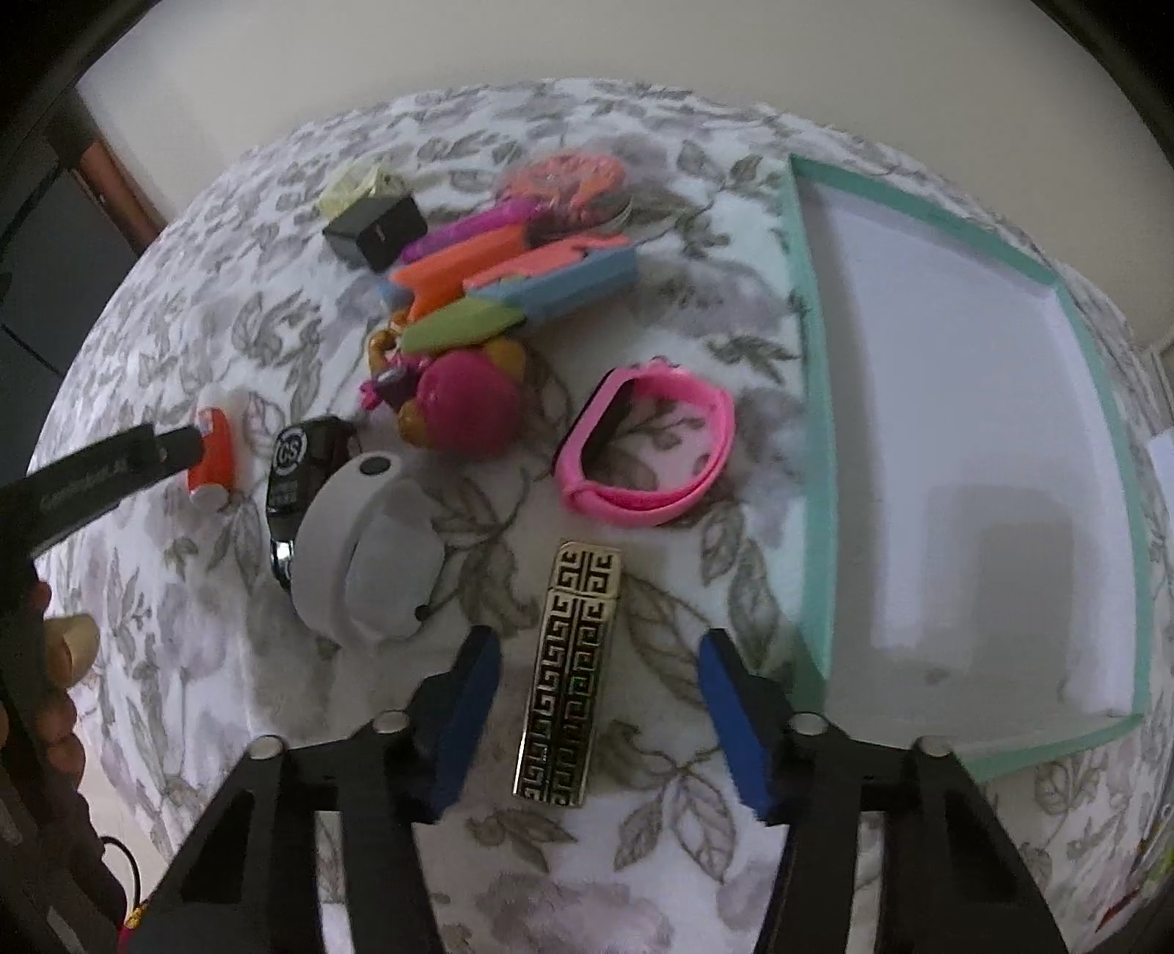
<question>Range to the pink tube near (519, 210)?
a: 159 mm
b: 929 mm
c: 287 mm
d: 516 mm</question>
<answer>a</answer>
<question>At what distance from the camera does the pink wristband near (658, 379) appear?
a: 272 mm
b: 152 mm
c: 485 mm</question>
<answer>b</answer>
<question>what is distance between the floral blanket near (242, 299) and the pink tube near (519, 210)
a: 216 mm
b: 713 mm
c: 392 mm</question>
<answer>a</answer>
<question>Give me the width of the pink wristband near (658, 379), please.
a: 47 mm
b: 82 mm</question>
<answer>a</answer>
